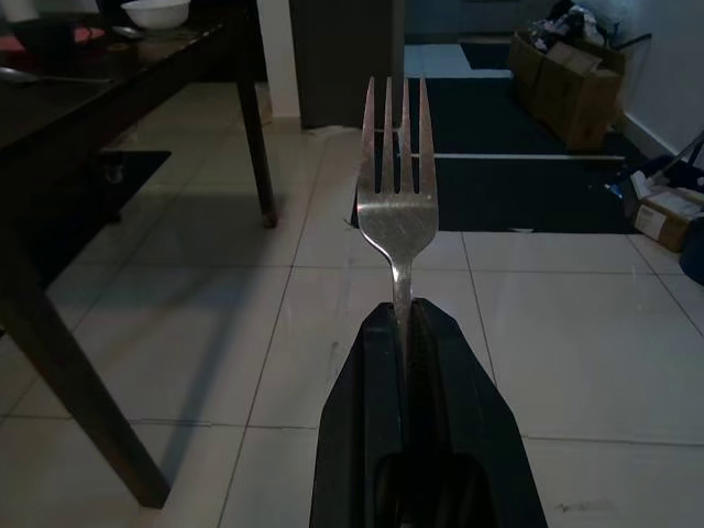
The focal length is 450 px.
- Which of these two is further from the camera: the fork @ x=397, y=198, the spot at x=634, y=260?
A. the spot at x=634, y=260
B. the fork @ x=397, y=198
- A. the spot at x=634, y=260
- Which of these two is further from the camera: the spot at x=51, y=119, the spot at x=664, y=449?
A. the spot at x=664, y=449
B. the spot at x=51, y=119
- A. the spot at x=664, y=449
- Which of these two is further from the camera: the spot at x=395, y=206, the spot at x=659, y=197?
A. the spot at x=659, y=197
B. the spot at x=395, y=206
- A. the spot at x=659, y=197
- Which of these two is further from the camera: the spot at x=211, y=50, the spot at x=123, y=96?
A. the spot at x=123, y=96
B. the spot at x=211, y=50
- B. the spot at x=211, y=50
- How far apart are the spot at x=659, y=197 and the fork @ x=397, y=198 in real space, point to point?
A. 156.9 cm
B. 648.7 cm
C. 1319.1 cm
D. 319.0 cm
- A. 156.9 cm
